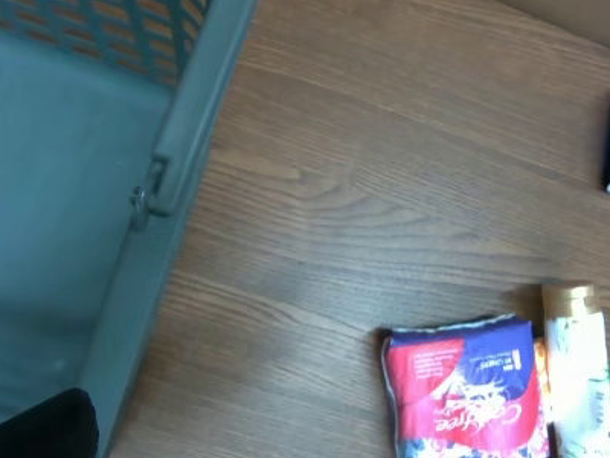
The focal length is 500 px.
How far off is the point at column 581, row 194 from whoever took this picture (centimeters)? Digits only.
50.2
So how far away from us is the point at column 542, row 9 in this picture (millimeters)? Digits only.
521
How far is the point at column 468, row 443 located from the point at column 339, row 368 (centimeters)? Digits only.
12.9
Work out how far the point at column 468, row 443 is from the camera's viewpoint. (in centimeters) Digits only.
39.3
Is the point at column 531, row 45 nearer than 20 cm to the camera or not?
No.
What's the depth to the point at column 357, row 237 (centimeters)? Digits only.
47.3
